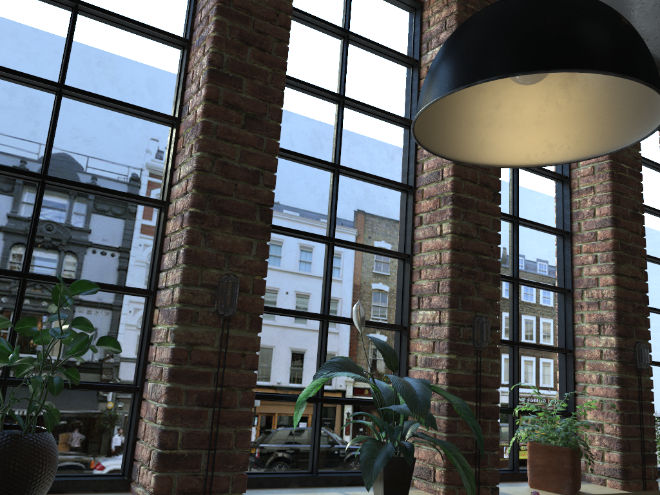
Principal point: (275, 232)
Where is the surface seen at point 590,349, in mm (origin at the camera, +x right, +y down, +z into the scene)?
(1724, 637, 3115)

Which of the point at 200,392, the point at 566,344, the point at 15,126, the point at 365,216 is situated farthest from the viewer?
the point at 566,344

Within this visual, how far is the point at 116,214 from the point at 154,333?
457 mm

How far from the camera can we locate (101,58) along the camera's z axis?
84.6 inches

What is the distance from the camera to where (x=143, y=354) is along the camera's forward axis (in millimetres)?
2028

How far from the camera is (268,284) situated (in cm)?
236

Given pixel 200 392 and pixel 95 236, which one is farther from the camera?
pixel 95 236

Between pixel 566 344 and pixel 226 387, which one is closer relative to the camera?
pixel 226 387

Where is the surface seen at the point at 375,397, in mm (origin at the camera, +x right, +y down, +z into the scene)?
(402, 663, 2288)

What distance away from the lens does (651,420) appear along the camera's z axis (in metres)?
3.03

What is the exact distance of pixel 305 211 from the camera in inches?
98.5

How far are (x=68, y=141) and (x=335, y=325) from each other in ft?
4.34

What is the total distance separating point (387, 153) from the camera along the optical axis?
2784mm

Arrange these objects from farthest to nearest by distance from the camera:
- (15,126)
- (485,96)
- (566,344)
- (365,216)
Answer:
(566,344) > (365,216) > (15,126) > (485,96)

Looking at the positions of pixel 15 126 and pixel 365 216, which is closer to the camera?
pixel 15 126

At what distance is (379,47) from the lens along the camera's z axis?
9.26 feet

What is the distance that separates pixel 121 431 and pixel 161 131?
3.68ft

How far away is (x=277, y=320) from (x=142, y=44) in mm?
1232

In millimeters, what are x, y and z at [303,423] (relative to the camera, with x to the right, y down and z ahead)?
(114, 786, 2338)

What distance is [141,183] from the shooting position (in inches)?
84.7

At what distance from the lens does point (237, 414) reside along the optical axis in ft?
6.22

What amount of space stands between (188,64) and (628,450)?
2.87 metres

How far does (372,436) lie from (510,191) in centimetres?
160
